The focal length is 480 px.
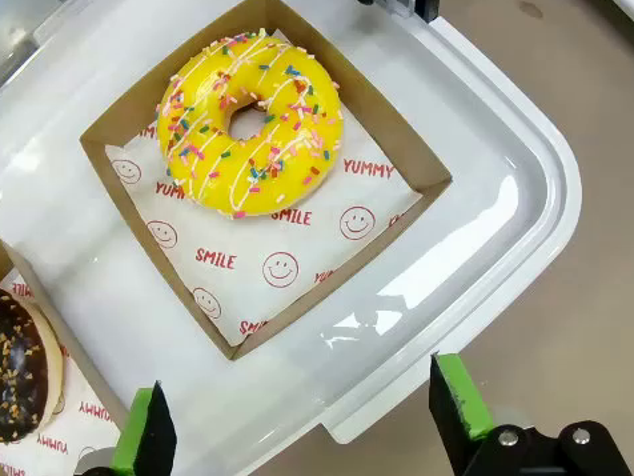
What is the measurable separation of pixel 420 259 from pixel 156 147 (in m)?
0.152

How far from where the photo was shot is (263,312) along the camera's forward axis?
9.30 inches

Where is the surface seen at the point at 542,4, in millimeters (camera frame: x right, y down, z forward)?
(144, -143, 254)

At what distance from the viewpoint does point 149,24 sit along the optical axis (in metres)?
0.269

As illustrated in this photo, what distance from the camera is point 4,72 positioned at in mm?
263

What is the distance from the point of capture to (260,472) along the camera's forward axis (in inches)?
9.33

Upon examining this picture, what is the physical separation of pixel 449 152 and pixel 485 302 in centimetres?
7.7

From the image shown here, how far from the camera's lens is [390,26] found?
23.8 centimetres

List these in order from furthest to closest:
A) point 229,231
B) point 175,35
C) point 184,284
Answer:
point 175,35
point 229,231
point 184,284

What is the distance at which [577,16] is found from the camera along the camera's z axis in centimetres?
25.2

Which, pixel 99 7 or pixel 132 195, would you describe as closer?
pixel 132 195

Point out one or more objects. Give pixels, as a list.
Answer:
- yellow donut [249,122]

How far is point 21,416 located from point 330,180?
209 mm

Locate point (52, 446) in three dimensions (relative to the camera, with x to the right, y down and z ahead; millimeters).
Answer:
(-156, 127, 240)

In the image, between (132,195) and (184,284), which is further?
(132,195)

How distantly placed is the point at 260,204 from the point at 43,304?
0.133 meters

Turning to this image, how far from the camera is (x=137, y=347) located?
0.243 meters

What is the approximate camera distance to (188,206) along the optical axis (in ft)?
0.804
